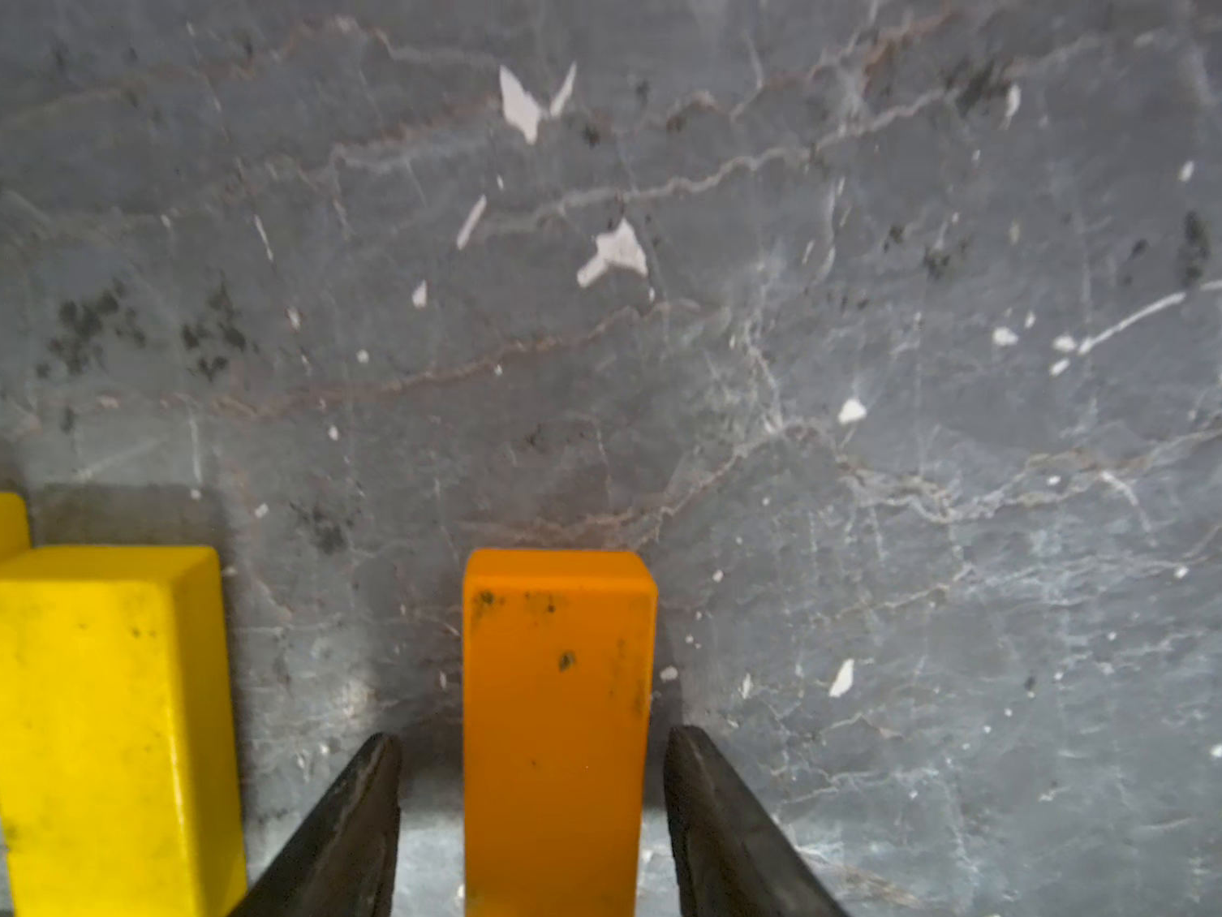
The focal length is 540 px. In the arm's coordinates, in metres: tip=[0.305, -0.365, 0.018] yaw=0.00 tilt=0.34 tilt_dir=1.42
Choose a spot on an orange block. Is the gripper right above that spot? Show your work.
Orange block: at (557, 642)
Where the gripper would land: (534, 773)
Gap right in the picture ≈ 0.003 m
Gap up in the picture ≈ 0.029 m
Picture right, in the arm's axes = (cos(yaw), sin(yaw)) = (cos(0.00), sin(0.00)) = (1.000, 0.000)
Picture up, in the arm's axes = (-sin(yaw), cos(yaw)) = (0.000, 1.000)
Move = gap right × picture right + gap up × picture up = 0.003 × (1.000, 0.000) + 0.029 × (0.000, 1.000) = (0.003, 0.029) m
Goal = tip + move = (0.305, -0.365) + (0.003, 0.029) = (0.308, -0.336) m
Length of the move = √(0.003² + 0.029²) = 0.029 m
Lined up (within 0.02 m)? 0.029 ≥ 0.02, so no
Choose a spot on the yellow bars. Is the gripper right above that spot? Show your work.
Yellow bars: at (102, 717)
Where the gripper would land: (534, 773)
Gap right in the picture ≈ -0.063 m
Gap up in the picture ≈ 0.018 m
Picture right, in the arm's axes = (cos(yaw), sin(yaw)) = (cos(0.00), sin(0.00)) = (1.000, 0.000)
Picture up, in the arm's axes = (-sin(yaw), cos(yaw)) = (0.000, 1.000)
Move = gap right × picture right + gap up × picture up = -0.063 × (1.000, 0.000) + 0.018 × (0.000, 1.000) = (-0.063, 0.018) m
Goal = tip + move = (0.305, -0.365) + (-0.063, 0.018) = (0.242, -0.347) m
Length of the move = √((-0.063)² + 0.018²) = 0.066 m
Lined up (within 0.02 m)? 0.066 ≥ 0.02, so no
